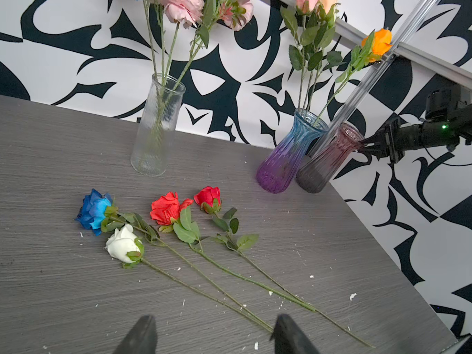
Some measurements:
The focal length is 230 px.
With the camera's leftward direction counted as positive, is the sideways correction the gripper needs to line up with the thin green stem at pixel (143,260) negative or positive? positive
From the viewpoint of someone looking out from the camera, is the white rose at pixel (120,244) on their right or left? left
